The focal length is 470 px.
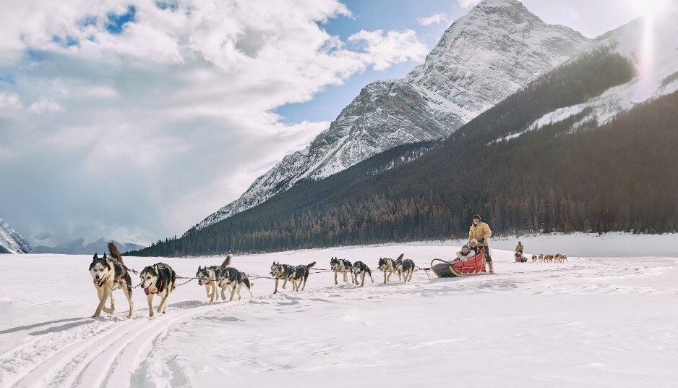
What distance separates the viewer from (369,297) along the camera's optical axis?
16136mm

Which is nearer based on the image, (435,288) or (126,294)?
(126,294)

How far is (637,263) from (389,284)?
72.9 feet

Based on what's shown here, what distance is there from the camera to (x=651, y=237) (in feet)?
249

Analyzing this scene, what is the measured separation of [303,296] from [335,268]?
658 cm

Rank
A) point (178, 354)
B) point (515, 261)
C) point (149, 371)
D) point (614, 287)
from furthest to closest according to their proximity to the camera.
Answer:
point (515, 261)
point (614, 287)
point (178, 354)
point (149, 371)

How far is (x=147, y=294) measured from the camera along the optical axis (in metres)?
13.0

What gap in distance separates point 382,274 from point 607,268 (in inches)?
553

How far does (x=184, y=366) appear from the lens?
6.51 meters

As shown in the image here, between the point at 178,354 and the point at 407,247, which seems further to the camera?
the point at 407,247

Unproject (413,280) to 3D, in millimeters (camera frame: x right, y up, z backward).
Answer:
(3954, -4594, -25378)

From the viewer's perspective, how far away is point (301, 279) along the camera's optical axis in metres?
22.0

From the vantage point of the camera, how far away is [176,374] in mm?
6197

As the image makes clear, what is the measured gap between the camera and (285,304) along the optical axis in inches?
582

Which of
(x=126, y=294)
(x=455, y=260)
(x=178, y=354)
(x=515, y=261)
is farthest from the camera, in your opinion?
(x=515, y=261)

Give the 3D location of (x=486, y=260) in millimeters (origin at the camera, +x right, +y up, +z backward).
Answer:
(7864, -3546, -25256)

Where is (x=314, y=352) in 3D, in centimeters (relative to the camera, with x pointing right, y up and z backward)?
(-39, -257, -778)

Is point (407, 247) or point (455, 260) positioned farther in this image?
point (407, 247)

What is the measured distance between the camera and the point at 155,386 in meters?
5.53

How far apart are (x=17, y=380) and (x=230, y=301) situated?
406 inches

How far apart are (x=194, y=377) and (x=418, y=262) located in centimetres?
3867

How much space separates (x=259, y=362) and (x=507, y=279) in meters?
16.4

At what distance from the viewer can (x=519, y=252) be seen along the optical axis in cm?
4046
